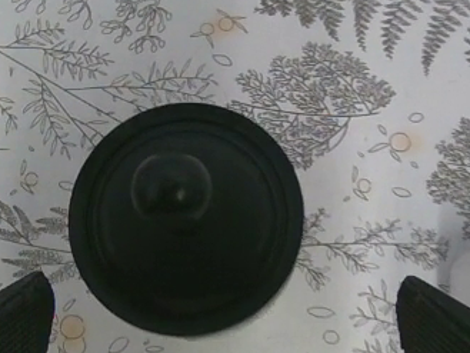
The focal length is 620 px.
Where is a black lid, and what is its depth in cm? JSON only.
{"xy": [185, 205], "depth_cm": 12.3}
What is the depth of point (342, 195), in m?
0.269
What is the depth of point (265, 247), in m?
0.154
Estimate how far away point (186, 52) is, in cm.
28.0
